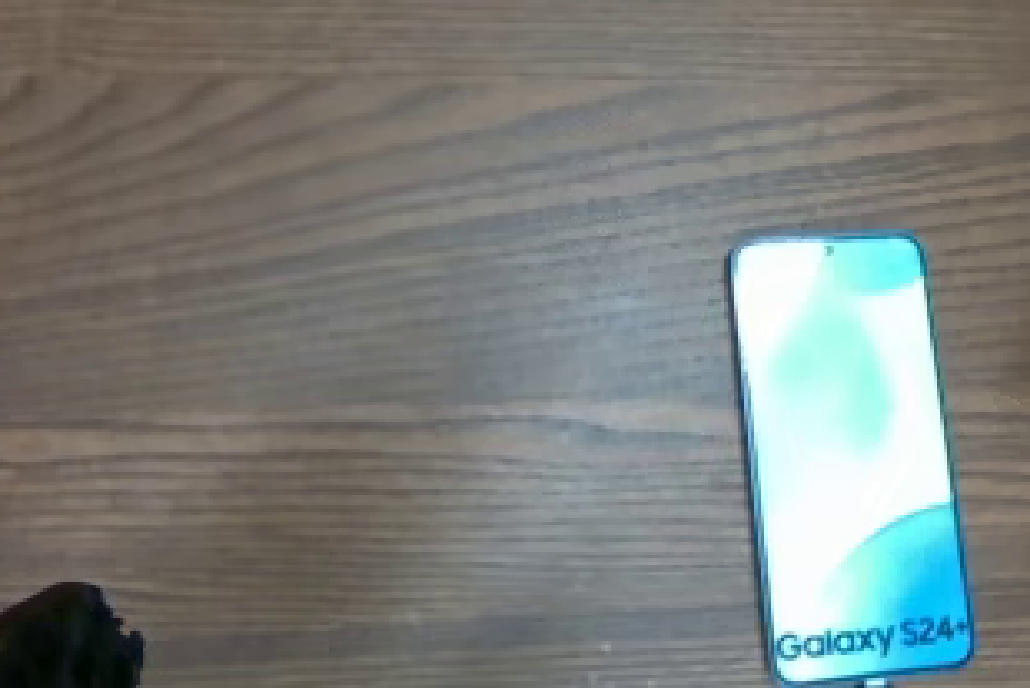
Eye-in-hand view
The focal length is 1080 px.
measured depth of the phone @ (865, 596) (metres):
0.38
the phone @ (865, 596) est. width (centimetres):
7
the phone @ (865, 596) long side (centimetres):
16
